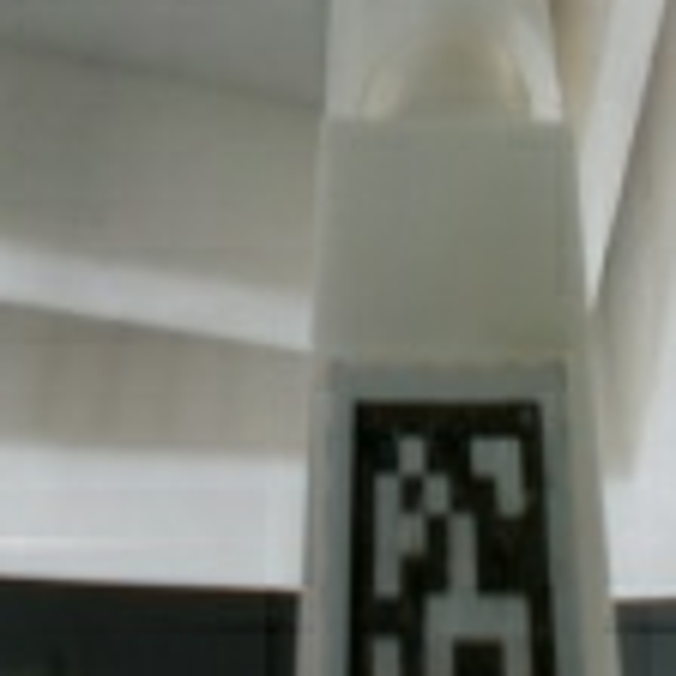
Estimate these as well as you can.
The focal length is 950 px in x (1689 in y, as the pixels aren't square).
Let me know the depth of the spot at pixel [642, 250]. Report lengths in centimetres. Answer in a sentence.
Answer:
Seen from the camera, the spot at pixel [642, 250] lies at a depth of 13.5 centimetres.
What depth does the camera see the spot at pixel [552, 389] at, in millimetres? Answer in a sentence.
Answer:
The distance between the lens and the spot at pixel [552, 389] is 96 millimetres.
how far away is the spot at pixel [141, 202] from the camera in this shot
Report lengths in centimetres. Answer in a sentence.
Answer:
In camera coordinates, the spot at pixel [141, 202] has a depth of 14.6 centimetres.
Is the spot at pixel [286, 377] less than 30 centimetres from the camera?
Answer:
Yes
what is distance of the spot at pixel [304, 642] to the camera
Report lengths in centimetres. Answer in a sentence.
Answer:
Looking through the camera, the spot at pixel [304, 642] is about 9.0 centimetres away.
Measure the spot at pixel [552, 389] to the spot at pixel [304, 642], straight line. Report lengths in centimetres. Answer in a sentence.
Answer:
The 3D distance between the spot at pixel [552, 389] and the spot at pixel [304, 642] comes to 2.8 centimetres.
